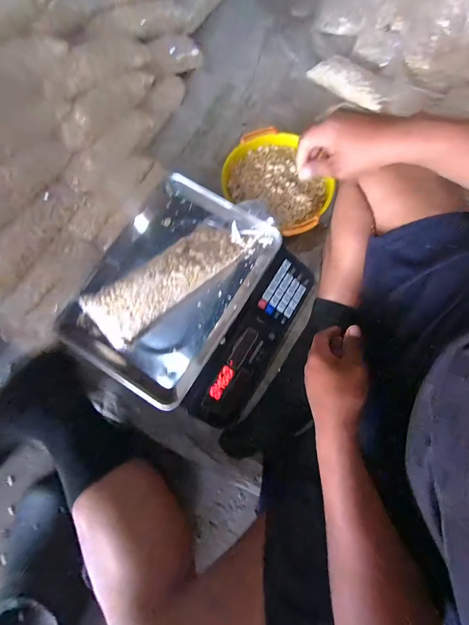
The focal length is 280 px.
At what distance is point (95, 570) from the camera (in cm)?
39.3

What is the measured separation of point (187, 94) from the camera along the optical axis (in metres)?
0.70

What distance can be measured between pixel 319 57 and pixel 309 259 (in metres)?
0.60

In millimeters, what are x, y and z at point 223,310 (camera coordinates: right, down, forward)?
(-15, -3, 466)

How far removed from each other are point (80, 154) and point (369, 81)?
24.44 inches

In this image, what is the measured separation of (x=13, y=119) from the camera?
55.5cm

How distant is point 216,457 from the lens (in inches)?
19.17

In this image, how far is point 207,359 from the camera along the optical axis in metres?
0.46

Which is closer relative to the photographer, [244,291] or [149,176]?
[244,291]

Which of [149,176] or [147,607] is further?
[149,176]

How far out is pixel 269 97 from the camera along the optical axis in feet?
2.14

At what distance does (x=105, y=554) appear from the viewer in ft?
1.33

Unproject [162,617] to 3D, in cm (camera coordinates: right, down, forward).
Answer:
(-8.7, 38.0, 36.5)

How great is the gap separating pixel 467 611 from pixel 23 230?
70.2cm

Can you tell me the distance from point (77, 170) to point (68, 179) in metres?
0.03

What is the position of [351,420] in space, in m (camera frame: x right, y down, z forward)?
(0.133, 0.122, 0.312)

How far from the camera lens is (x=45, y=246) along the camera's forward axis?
531mm

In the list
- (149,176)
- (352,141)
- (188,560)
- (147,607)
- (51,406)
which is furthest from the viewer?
(149,176)

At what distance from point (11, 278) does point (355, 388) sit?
0.60 metres

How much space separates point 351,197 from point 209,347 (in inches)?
13.70

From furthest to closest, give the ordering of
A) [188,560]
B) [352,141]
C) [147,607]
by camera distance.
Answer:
[188,560], [147,607], [352,141]

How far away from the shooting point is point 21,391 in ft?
1.68

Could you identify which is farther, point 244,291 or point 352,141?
point 244,291
